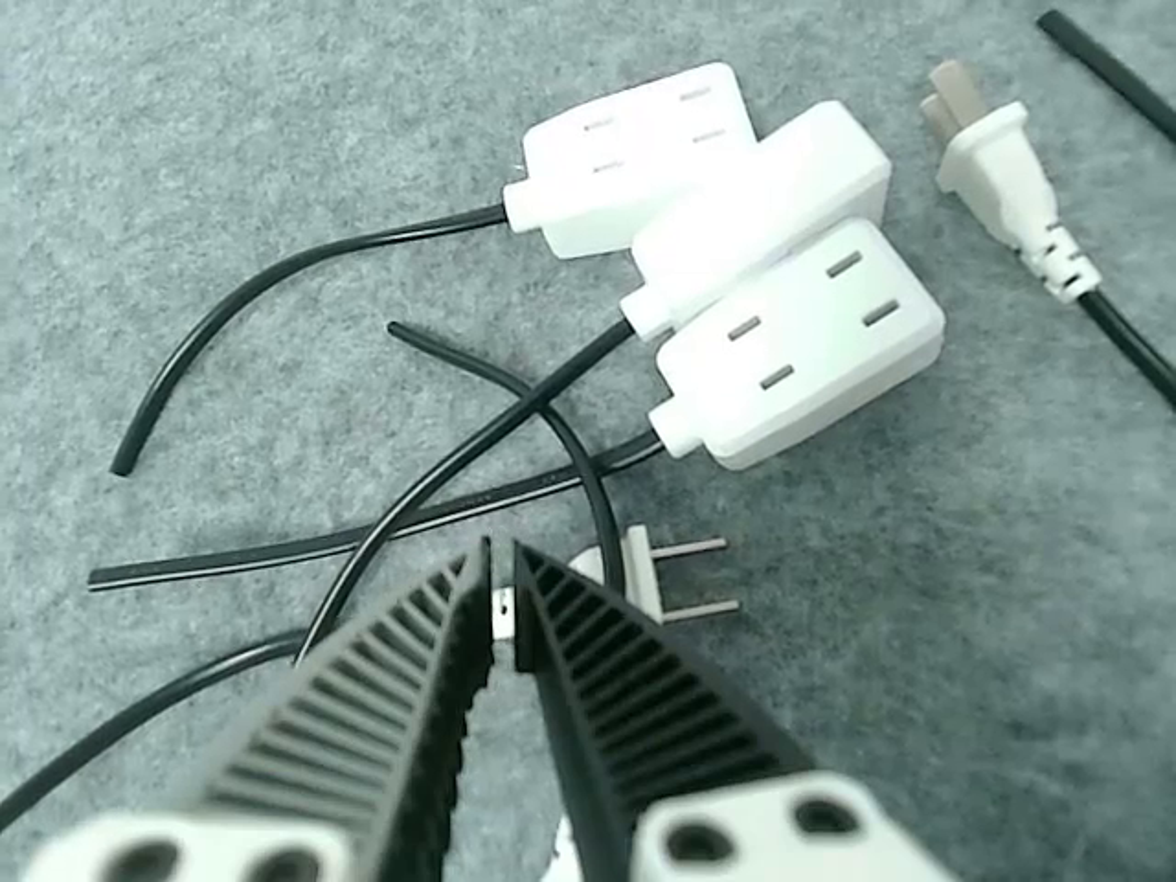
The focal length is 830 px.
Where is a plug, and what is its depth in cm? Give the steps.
Pixel: (838, 322)
Edge pixels: (656, 431), (915, 277)
Span in pixels = √((915 − 656)² + (431 − 277)²) = 301 px
True span ≈ 4.9 cm
Distance from the camera = focal length × true span / span in pixels = 830 × 4.9 / 301 = 13.5 cm
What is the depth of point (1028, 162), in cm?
14.1
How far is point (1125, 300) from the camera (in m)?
0.144
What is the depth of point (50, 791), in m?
0.160
